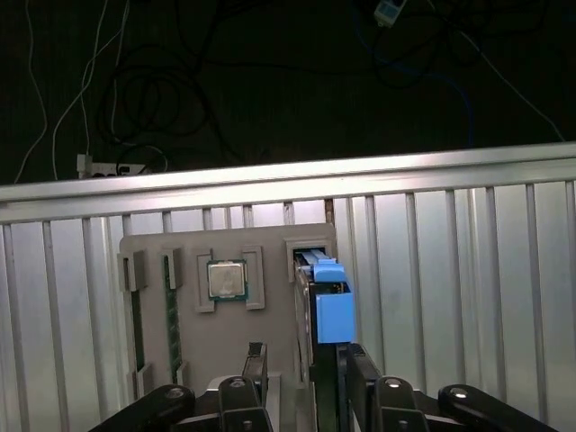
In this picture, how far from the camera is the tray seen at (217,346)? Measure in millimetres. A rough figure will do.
344
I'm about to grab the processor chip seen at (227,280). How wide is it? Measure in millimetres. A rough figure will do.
37
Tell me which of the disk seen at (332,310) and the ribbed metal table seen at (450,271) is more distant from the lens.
ribbed metal table
